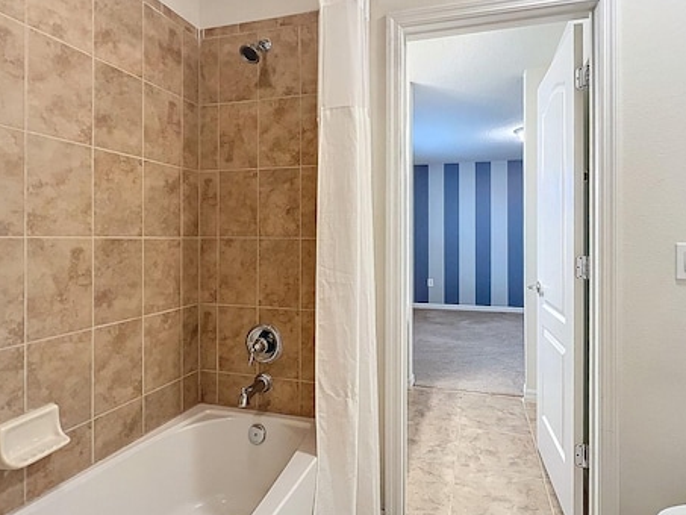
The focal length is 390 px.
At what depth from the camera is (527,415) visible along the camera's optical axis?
2714 millimetres

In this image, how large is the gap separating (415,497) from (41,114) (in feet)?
6.96

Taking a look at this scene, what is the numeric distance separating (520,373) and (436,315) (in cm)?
260

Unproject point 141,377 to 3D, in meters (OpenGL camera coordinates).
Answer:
(-0.78, -0.47, -1.62)

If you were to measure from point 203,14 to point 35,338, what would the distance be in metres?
1.52

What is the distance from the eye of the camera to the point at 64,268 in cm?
132

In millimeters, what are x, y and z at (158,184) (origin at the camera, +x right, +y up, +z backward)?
(-746, 304, -1648)

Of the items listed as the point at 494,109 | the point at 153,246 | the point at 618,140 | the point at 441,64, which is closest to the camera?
the point at 618,140

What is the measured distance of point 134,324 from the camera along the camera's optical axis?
158 centimetres

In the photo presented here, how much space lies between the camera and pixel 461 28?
148 centimetres

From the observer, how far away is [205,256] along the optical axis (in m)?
1.88

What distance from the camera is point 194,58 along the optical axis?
1.82 meters

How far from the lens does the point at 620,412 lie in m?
1.34

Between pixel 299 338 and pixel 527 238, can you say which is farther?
pixel 527 238

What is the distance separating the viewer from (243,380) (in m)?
1.86

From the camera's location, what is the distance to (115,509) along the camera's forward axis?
145cm

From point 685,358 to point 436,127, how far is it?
3.70 meters

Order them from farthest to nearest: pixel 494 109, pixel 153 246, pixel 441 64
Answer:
1. pixel 494 109
2. pixel 441 64
3. pixel 153 246

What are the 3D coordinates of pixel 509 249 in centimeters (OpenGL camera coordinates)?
(273, 15, -624)

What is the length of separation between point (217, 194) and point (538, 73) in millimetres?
2471

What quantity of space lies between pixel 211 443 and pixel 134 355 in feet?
1.69

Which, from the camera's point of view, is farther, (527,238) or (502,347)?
(502,347)

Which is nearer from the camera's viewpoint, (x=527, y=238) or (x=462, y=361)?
(x=527, y=238)
